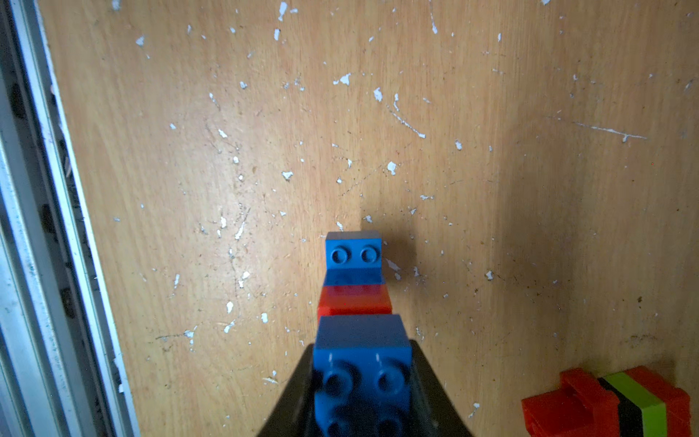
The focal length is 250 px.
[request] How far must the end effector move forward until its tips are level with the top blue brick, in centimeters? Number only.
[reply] 4.8
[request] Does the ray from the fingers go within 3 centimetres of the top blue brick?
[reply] Yes.
